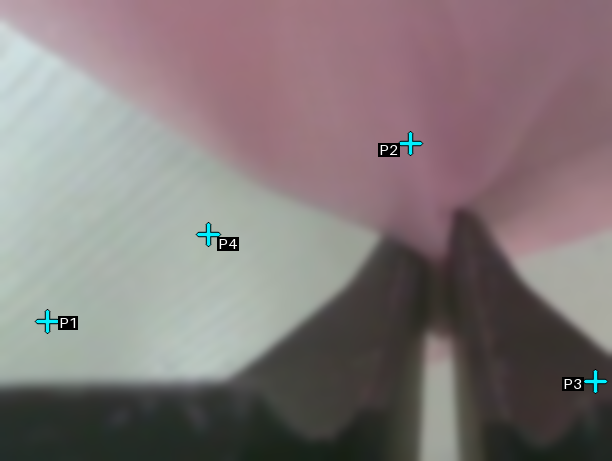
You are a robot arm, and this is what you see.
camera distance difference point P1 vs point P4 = 2.8 cm
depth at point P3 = 7.7 cm
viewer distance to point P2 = 13.9 cm
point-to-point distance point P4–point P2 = 4.7 cm
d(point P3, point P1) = 14.2 cm
